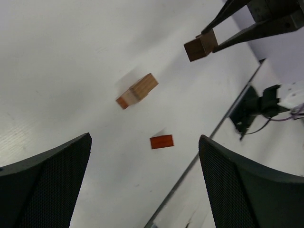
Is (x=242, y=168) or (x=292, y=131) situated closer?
(x=242, y=168)

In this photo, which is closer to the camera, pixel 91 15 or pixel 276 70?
pixel 91 15

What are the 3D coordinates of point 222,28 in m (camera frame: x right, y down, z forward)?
(0.266, -0.323, 0.689)

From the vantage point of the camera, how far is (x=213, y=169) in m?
0.111

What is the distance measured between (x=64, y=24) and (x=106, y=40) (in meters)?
0.097

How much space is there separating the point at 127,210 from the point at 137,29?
1.495 feet

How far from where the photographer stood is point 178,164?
51.3cm

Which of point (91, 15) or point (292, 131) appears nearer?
point (91, 15)

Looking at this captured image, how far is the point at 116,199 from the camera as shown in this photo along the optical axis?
16.41 inches

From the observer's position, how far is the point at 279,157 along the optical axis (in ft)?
2.542

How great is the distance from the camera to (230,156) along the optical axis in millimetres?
97

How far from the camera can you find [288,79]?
802 millimetres

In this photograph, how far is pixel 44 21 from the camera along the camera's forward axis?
1.279ft

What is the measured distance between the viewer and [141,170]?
1.497ft

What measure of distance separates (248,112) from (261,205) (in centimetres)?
67.8

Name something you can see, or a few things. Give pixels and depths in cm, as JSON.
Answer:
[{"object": "dark brown cuboid", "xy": [198, 48], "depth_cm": 27.8}]

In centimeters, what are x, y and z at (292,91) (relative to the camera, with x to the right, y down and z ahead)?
(39.4, -6.6, 51.3)

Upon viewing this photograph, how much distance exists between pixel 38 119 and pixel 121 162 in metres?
0.196
